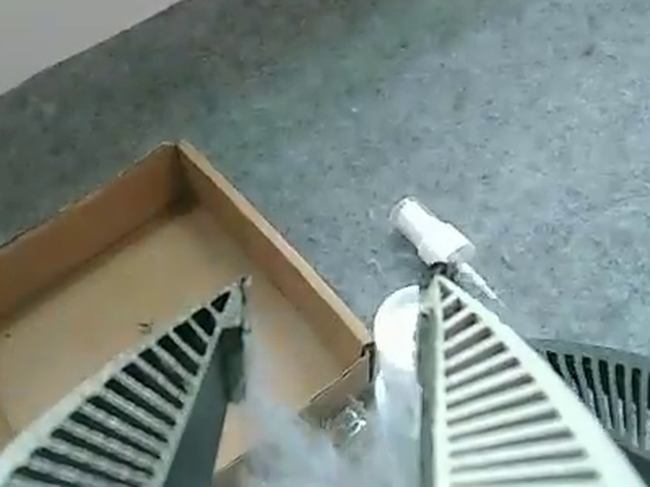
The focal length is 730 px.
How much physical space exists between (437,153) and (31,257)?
0.734ft

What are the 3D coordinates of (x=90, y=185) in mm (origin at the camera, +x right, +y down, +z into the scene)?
(-137, -33, 418)

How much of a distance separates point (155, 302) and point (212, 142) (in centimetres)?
10.9

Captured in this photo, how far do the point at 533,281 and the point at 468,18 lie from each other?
192mm

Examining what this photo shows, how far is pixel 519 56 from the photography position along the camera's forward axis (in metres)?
0.448

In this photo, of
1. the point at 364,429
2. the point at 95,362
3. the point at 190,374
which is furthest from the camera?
the point at 95,362

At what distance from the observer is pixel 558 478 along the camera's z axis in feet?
0.288

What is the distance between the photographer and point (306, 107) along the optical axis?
17.25 inches

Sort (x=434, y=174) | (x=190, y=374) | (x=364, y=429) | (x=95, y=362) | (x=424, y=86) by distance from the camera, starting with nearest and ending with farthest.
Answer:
1. (x=190, y=374)
2. (x=364, y=429)
3. (x=95, y=362)
4. (x=434, y=174)
5. (x=424, y=86)

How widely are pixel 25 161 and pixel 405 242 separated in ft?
0.768

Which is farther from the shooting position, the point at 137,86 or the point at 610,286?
the point at 137,86

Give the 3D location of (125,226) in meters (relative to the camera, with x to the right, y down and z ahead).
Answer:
(-0.107, -0.009, 0.388)

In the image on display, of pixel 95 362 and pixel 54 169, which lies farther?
pixel 54 169

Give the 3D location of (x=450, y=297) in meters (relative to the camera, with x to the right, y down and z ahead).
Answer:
(0.020, 0.009, 0.123)

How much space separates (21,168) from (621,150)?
341mm

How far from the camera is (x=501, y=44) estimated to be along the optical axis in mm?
454

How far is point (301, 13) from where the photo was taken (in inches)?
19.10

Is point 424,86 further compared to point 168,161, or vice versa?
point 424,86

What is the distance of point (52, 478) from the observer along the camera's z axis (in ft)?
0.287

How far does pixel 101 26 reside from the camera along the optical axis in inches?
18.88

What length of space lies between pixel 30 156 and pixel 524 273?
29.1 centimetres

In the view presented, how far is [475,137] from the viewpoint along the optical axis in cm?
41.6

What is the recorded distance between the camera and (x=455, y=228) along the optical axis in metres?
0.385
